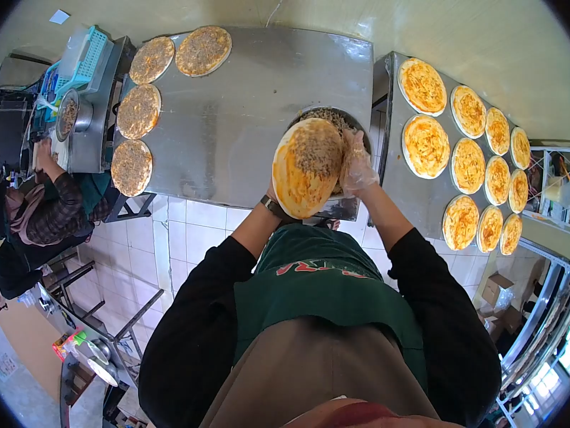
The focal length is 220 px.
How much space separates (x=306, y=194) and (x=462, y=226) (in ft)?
2.01

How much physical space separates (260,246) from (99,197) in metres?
0.92

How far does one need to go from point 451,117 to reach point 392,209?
51.9 centimetres

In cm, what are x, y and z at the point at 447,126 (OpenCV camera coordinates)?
(55.6, -29.5, 54.8)

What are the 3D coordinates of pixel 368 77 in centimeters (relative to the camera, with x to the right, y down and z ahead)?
(25.8, -41.8, 53.8)

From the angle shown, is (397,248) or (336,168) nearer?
(397,248)

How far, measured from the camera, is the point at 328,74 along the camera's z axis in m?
0.54

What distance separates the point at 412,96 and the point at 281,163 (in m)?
0.50

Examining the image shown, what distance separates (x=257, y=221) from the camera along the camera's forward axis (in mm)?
409

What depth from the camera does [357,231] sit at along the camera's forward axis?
1328mm

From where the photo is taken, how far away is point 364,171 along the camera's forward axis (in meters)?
0.40

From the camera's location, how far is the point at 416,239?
0.37m

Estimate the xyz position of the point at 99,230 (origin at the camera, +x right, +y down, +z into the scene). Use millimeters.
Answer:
(-1683, 155, 1455)

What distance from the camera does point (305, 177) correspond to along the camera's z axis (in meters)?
0.41

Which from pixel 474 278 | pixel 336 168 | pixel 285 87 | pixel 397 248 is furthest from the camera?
pixel 474 278

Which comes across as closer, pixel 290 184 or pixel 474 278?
pixel 290 184

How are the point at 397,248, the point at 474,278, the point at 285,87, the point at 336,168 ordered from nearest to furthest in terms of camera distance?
1. the point at 397,248
2. the point at 336,168
3. the point at 285,87
4. the point at 474,278

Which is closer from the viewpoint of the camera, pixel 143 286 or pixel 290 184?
pixel 290 184

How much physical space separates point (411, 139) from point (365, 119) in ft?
0.50

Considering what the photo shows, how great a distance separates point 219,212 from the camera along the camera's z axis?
1.26 meters

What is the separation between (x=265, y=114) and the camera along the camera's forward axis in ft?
1.91

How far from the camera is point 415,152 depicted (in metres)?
0.54

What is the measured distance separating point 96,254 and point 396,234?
2380mm
